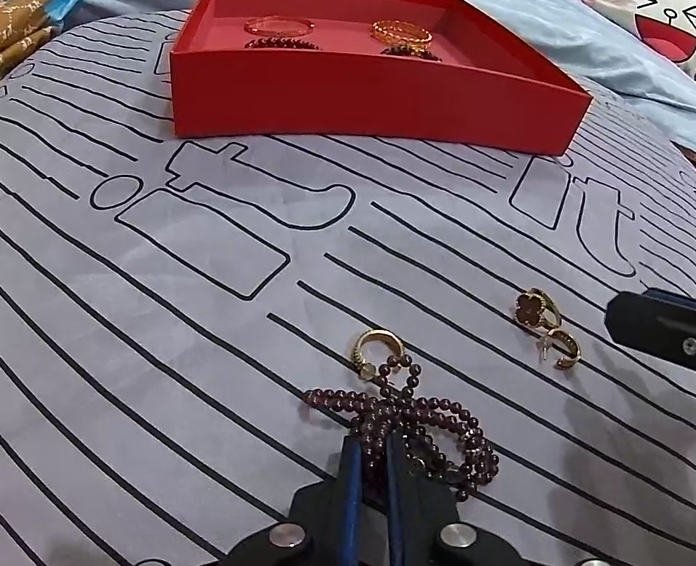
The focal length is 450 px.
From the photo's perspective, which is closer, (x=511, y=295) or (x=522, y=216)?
(x=511, y=295)

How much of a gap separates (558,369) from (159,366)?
14.5cm

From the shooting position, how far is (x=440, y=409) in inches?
5.38

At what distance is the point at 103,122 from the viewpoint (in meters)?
0.222

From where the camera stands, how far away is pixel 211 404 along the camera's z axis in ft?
0.424

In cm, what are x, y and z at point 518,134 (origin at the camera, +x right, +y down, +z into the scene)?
(10.2, -9.3, 25.0)

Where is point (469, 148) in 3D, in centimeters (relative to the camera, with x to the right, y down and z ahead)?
(7.0, -8.1, 25.1)

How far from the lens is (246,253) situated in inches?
6.71

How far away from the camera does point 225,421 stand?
0.127m

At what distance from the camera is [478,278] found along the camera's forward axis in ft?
0.597

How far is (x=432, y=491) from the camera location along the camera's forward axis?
0.088m

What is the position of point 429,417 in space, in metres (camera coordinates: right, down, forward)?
(0.025, 0.041, 0.132)

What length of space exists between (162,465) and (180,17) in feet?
1.362

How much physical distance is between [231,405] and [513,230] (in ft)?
0.503

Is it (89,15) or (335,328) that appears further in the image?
(89,15)

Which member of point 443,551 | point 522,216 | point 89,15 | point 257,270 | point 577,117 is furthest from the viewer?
point 89,15

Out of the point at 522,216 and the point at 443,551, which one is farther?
the point at 522,216

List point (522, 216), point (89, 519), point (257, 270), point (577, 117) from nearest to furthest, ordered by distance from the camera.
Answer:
point (89, 519)
point (257, 270)
point (522, 216)
point (577, 117)

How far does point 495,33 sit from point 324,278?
299 mm

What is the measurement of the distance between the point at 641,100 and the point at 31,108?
765 millimetres

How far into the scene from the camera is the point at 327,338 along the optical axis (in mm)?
152

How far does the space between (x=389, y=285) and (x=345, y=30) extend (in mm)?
309

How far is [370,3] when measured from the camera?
0.379 meters
